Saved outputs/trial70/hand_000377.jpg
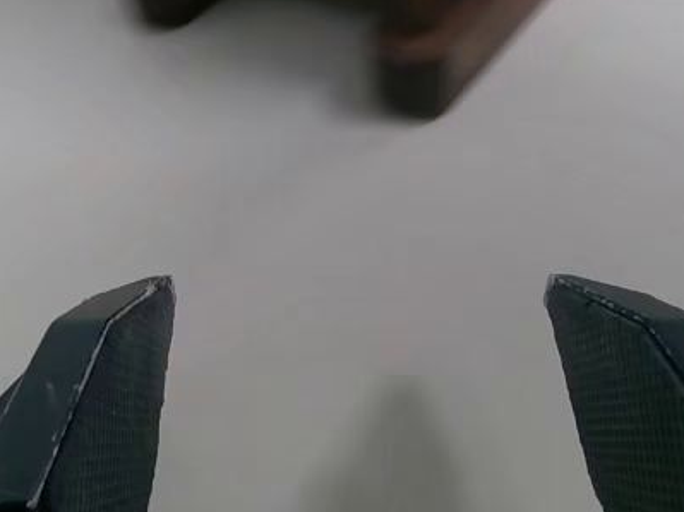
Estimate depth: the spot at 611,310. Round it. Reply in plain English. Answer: The estimated depth of the spot at 611,310 from the camera is 3 in.
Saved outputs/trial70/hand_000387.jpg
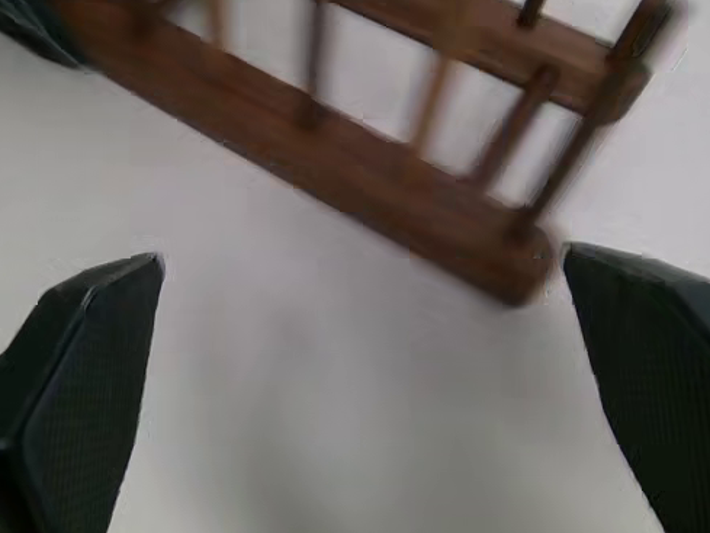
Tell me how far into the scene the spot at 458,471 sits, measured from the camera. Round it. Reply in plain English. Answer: The camera sees the spot at 458,471 at a depth of 6 in.
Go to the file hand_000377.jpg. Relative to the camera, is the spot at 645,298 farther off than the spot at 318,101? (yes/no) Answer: No.
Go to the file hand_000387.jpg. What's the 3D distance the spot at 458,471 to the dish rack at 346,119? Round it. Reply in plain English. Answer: The estimated distance from the dish rack at 346,119 to the spot at 458,471 is 5 in.
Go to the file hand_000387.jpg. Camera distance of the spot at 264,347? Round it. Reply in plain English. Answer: Relative to the camera, the spot at 264,347 sits at a depth of 6 in.
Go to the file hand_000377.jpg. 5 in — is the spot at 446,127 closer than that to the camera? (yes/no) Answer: No.
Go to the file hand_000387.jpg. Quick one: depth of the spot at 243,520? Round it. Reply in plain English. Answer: Along the camera's viewing axis, the spot at 243,520 is 5 in out.
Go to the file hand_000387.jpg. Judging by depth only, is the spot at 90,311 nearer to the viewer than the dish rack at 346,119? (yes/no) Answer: Yes.
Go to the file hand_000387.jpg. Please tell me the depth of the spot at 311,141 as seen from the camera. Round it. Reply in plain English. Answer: In camera coordinates, the spot at 311,141 has a depth of 8 in.
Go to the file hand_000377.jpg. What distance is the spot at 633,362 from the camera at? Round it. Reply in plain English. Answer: The estimated depth of the spot at 633,362 from the camera is 3 in.
